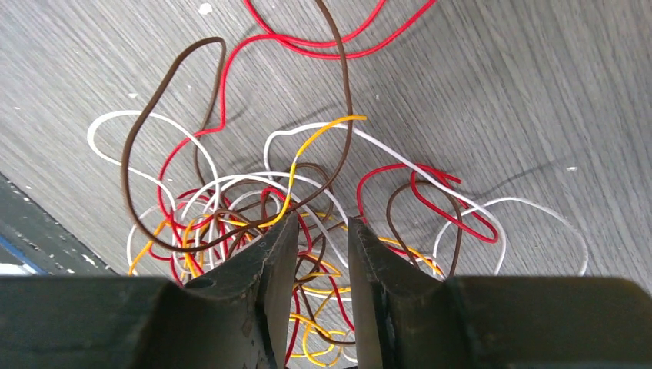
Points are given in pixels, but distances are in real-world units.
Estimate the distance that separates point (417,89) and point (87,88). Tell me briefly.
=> Best guess: 16.7 cm.
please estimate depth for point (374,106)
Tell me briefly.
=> 14.9 cm or so.
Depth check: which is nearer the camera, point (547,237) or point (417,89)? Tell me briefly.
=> Point (417,89), it seems.
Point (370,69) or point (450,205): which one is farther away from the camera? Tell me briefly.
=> Farther: point (450,205)
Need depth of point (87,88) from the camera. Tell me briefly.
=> About 17.1 cm from the camera.
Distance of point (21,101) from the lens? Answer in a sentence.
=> That's 18.3 cm.
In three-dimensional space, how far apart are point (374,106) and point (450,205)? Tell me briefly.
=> 6.4 cm or so.
